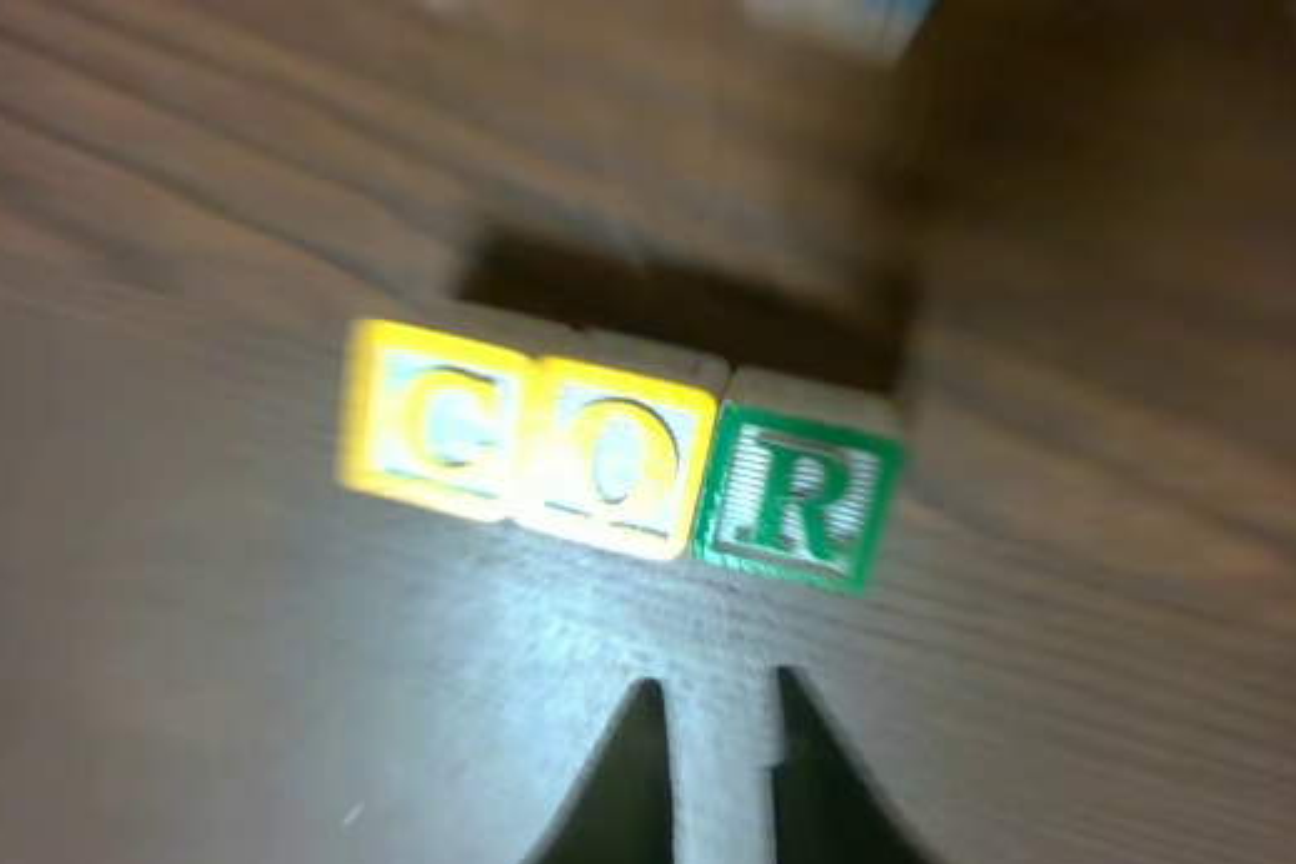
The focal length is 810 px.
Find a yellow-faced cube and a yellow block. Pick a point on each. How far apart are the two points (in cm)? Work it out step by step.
Yellow-faced cube: pixel (618, 423), depth ≈ 13.2 cm
Yellow block: pixel (440, 385), depth ≈ 13.4 cm
Gap across the image ≈ 3.0 cm
Depth gap = 13.4 − 13.2 = 0.2 cm
Straight-line distance = √(gap across the image² + depth gap²) = √(3.0² + 0.2²) = 3.0 cm
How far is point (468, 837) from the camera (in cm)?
19.6
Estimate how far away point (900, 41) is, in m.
0.140
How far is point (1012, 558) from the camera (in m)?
0.161
